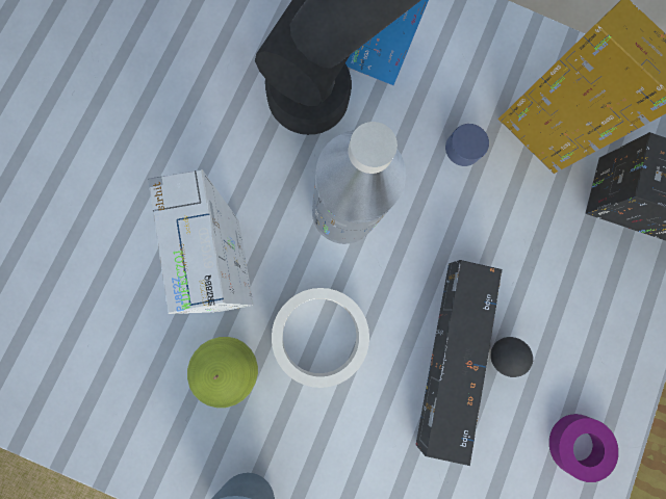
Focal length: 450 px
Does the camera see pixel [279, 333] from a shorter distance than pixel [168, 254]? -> No
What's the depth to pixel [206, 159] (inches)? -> 18.9in.
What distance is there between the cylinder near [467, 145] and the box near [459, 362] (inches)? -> Around 8.9in.
